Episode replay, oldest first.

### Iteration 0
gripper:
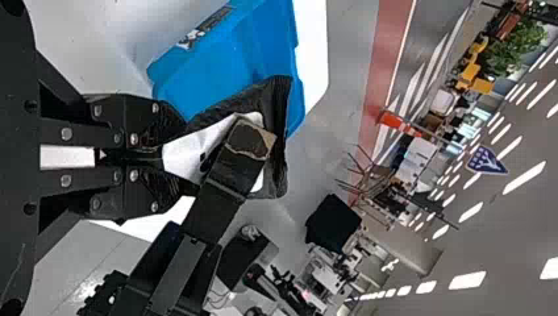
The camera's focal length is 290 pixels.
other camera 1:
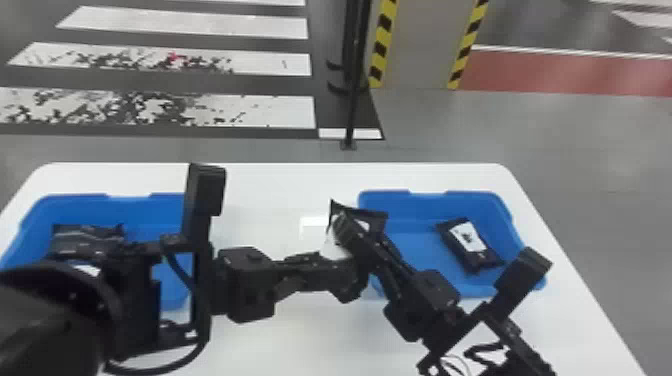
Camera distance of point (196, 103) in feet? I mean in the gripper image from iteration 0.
approximately 1.5 ft

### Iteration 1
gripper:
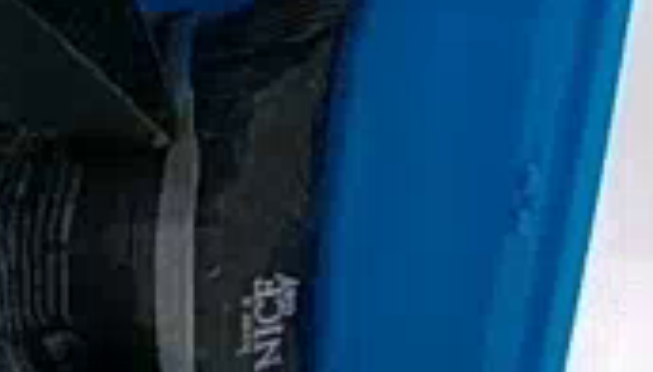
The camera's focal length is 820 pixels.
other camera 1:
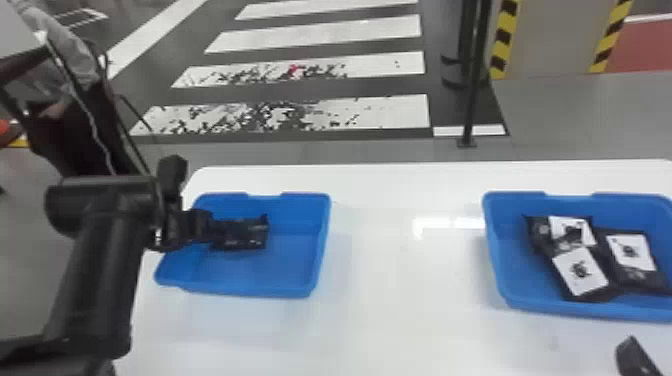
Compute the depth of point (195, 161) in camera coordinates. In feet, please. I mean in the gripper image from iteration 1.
approximately 0.6 ft
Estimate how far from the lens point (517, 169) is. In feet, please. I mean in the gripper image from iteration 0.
approximately 18.0 ft
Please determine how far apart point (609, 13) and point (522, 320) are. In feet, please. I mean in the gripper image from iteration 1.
approximately 0.2 ft
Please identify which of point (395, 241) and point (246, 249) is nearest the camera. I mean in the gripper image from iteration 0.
point (246, 249)
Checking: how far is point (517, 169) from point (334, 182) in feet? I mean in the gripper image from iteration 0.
approximately 12.2 ft
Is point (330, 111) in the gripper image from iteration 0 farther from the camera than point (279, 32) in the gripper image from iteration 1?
yes
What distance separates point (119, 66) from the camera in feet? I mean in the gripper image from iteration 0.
approximately 1.1 ft
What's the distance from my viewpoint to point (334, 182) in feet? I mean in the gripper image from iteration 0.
approximately 16.2 ft
